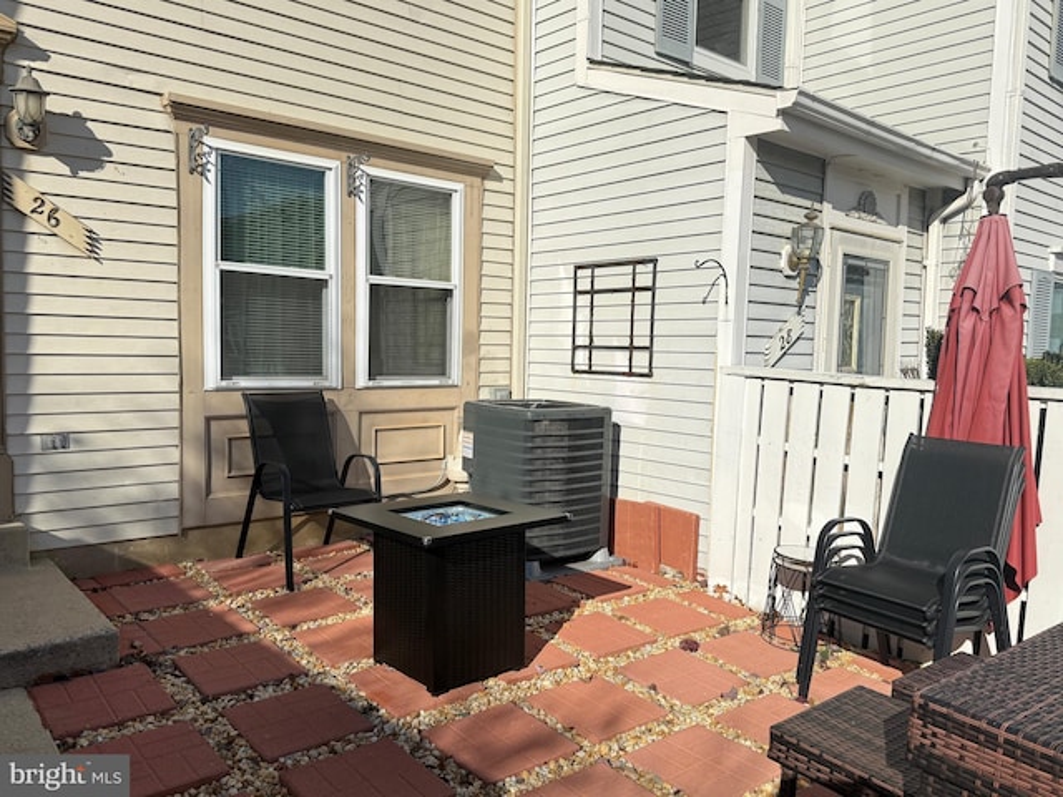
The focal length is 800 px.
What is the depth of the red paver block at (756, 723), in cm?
306.8
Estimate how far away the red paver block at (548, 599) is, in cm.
436.7
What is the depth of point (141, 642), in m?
3.582
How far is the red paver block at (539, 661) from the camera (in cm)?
353.3
